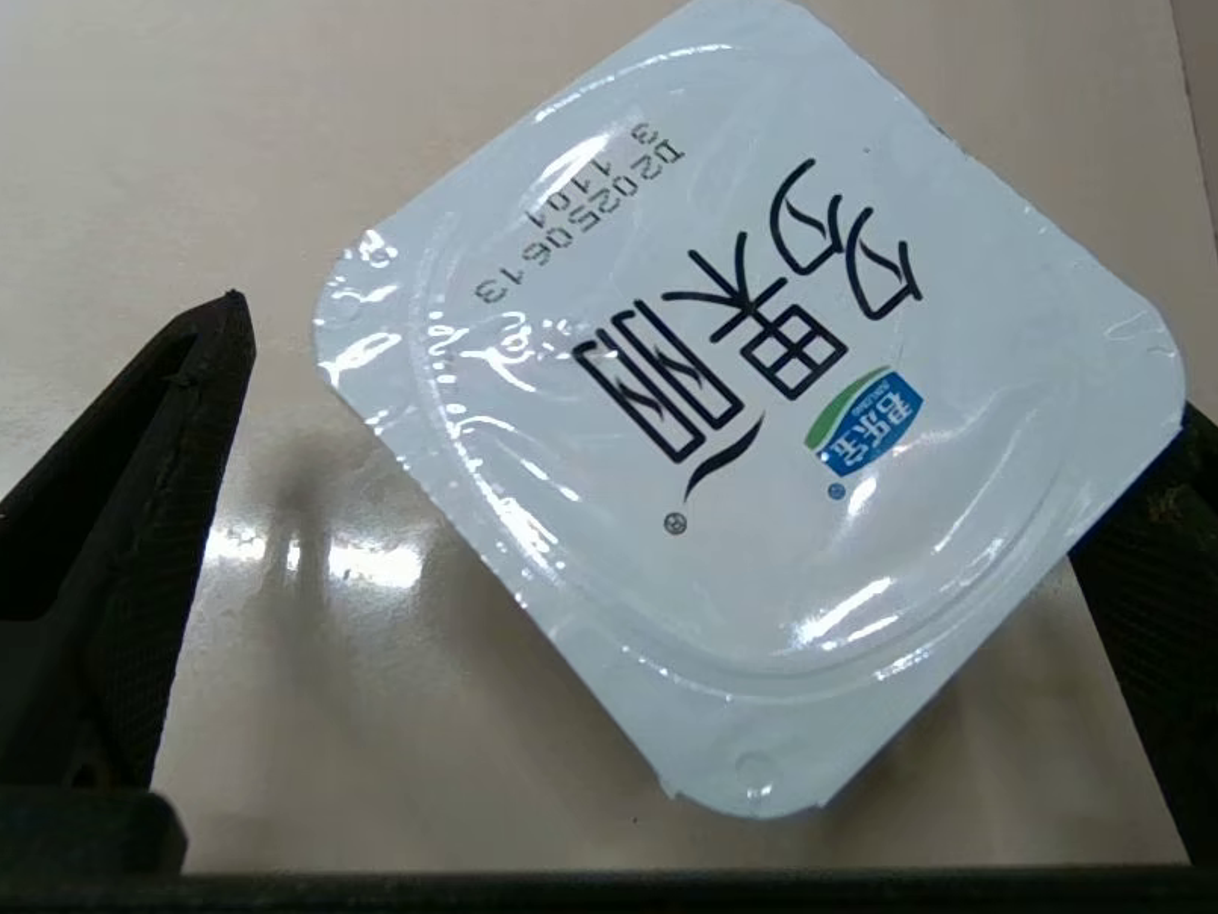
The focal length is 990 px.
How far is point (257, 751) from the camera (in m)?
0.132
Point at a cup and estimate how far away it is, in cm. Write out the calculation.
Position in the image: (754, 400)
Opposite edges: (543, 105), (985, 639)
Size in the image = sqrt((985 - 543)^2 + (639 - 105)^2) = 693 px
True size: about 6.4 cm
Distance = focal length * true size / size in the image = 990 * 6.4 / 693 = 9.1 cm
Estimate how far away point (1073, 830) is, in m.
0.131
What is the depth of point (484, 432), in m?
0.088
